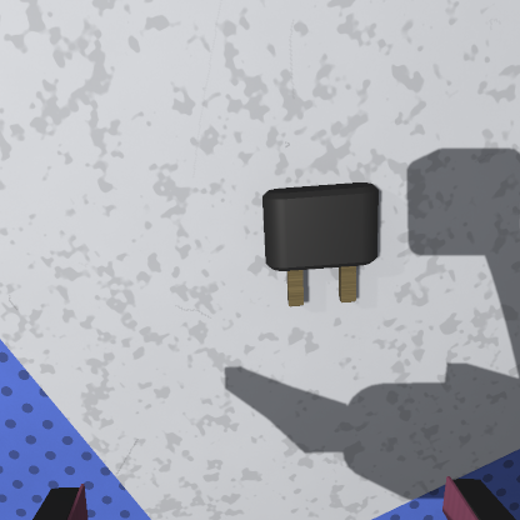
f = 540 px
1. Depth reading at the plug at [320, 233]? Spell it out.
eight inches
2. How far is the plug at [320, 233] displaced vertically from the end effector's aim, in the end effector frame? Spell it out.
up: two inches
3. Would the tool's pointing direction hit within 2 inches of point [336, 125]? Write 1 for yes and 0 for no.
0
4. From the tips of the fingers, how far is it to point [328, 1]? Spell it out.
seven inches
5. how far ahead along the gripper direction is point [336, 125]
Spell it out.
four inches
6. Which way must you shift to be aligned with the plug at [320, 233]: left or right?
right
